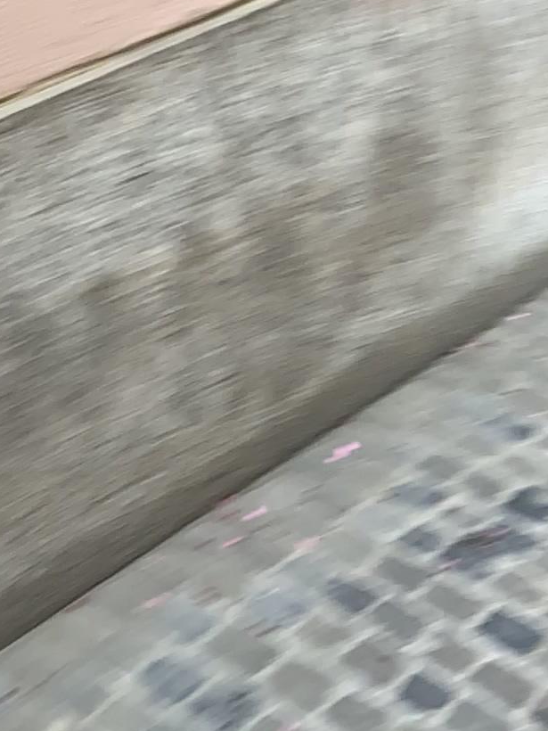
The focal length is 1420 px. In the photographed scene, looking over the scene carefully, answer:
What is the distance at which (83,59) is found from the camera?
2.05 metres

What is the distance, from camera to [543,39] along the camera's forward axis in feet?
10.2

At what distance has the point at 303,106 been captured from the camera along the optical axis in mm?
2527

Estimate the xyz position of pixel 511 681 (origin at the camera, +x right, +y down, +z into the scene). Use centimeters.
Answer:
(37, 48, 224)

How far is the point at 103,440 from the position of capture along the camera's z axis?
236 centimetres

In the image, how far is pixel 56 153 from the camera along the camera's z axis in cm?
208

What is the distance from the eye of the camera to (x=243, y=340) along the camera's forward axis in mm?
2571

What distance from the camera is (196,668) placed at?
226cm

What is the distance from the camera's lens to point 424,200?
288 centimetres

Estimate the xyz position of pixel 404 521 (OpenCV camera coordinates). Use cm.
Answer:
(23, 27, 257)

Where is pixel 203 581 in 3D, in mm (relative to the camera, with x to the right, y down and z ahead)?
(-116, 356, 2441)

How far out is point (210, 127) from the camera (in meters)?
2.34
